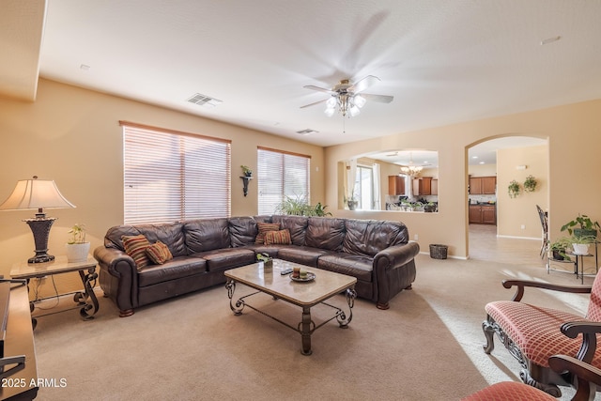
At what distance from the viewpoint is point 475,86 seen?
11.3 feet

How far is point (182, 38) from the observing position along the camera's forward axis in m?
2.38

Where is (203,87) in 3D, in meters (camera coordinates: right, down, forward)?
(-1.35, -1.56, 3.48)

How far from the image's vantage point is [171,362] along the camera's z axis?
2.02 metres

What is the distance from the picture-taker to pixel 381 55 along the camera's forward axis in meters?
2.65

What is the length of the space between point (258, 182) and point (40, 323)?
4.01 m

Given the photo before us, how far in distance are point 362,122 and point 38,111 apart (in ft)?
16.4

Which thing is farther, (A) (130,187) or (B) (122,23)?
(A) (130,187)

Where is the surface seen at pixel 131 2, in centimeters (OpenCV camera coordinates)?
(-130, -152, 193)

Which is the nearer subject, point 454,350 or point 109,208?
point 454,350

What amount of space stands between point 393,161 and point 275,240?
7.17m

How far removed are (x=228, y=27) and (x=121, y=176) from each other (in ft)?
9.47

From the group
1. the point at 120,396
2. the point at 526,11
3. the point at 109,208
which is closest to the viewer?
the point at 120,396

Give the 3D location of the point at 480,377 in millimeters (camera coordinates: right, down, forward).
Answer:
(1301, 1277, 1813)

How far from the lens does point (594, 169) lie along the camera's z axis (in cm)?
396

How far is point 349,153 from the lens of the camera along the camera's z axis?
23.0 ft

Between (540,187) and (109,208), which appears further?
(540,187)

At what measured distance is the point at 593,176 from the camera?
13.0ft

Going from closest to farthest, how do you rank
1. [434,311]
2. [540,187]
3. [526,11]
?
[526,11]
[434,311]
[540,187]

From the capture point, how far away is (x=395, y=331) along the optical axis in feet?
8.03

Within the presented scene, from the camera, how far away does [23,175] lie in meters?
3.13

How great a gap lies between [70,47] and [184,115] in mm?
2016

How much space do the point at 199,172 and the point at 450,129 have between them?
5.19 m
